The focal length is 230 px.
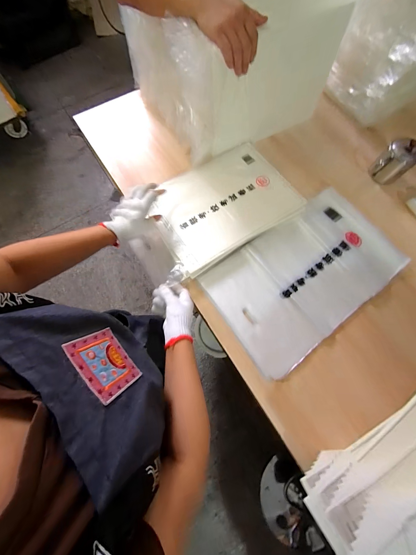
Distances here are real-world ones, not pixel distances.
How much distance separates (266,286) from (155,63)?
0.699 metres

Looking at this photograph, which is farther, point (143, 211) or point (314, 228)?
point (314, 228)

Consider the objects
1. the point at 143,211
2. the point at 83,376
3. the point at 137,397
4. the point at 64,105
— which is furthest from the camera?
the point at 64,105

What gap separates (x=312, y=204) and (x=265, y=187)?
0.484ft

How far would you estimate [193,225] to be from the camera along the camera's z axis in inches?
23.58

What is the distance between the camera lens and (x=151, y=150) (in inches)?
28.27

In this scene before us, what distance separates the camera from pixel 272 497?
3.646 ft

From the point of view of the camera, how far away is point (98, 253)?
1524mm

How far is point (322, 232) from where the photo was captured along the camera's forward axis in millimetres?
618

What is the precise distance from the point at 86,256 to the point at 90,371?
0.287 meters

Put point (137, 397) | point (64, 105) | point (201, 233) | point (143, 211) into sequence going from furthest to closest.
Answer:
point (64, 105) → point (201, 233) → point (143, 211) → point (137, 397)

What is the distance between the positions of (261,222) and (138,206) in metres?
0.313

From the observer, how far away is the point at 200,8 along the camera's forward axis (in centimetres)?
43.7

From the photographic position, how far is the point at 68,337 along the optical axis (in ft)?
0.863

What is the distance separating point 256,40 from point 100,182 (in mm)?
1469

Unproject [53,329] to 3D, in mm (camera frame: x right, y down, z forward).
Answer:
(-173, 57, 254)

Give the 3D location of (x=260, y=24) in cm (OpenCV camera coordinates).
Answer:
(11.0, -52.9, 46.6)

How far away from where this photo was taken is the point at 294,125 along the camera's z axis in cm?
69.5

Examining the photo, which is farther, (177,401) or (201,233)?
(201,233)

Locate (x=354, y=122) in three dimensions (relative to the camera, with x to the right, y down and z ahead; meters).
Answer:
(0.467, -0.496, 0.728)

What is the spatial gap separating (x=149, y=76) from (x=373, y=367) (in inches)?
39.27

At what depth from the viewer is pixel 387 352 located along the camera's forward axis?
0.551 metres

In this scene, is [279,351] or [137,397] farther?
[279,351]
